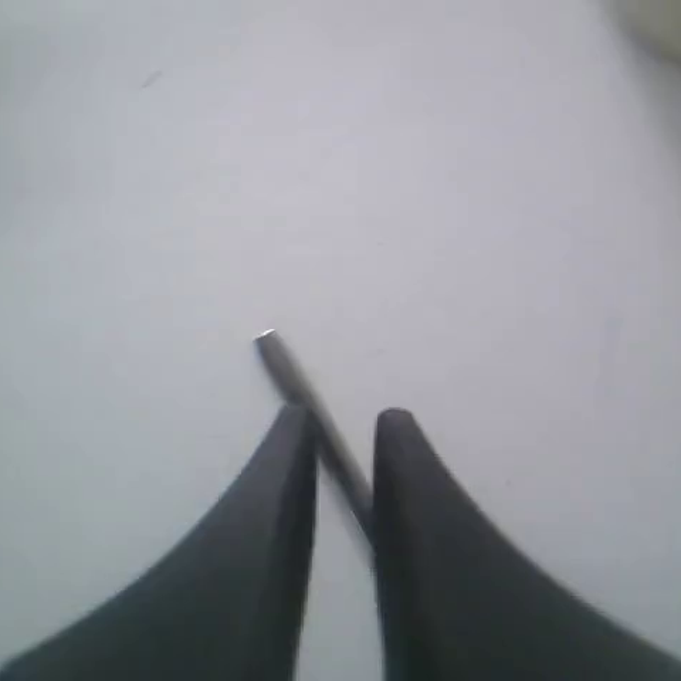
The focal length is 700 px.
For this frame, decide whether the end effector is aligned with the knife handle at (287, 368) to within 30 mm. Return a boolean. false
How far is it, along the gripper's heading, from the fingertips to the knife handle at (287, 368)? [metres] 0.148
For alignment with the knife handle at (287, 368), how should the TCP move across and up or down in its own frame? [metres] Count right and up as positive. -0.026, -0.044
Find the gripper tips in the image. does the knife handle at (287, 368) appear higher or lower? higher
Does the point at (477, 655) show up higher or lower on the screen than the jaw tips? lower
